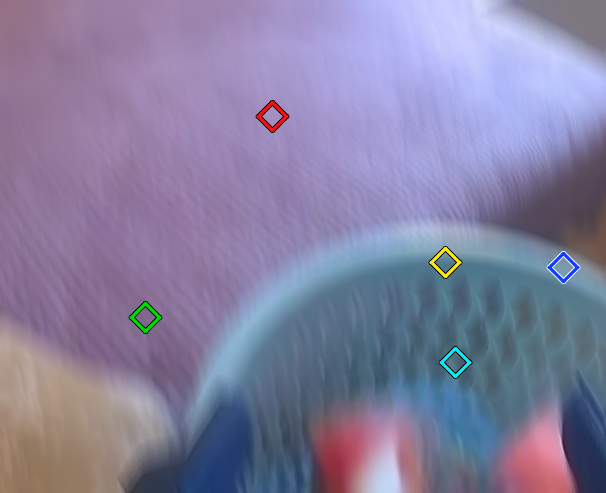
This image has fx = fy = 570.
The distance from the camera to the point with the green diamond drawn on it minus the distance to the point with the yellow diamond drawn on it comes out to 15 centimeters.
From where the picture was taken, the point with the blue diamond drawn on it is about 29 centimeters away.
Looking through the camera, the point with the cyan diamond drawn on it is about 35 centimeters away.
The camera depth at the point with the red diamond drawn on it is 69 centimeters.
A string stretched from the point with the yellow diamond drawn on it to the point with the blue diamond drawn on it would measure 7 centimeters.
